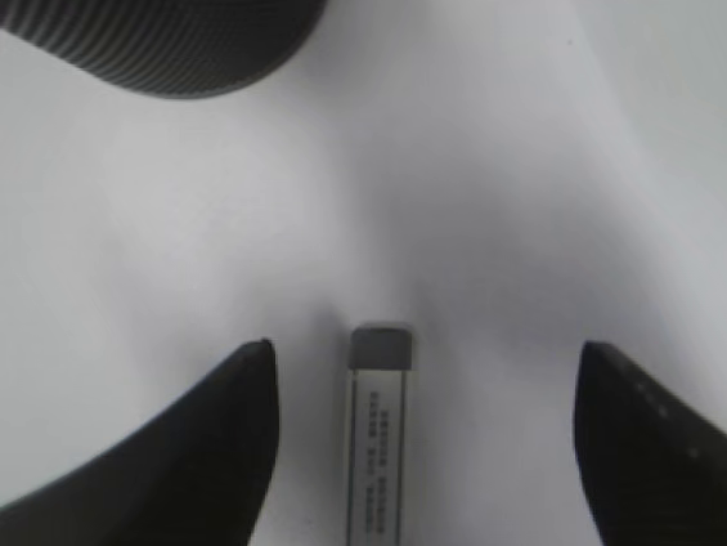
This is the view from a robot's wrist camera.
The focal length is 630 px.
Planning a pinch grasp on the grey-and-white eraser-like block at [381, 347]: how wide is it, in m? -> roughly 0.010 meters
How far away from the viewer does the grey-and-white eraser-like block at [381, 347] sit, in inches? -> Looks like 6.1 inches.
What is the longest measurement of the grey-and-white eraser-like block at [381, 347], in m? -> I'd put the grey-and-white eraser-like block at [381, 347] at 0.015 meters.
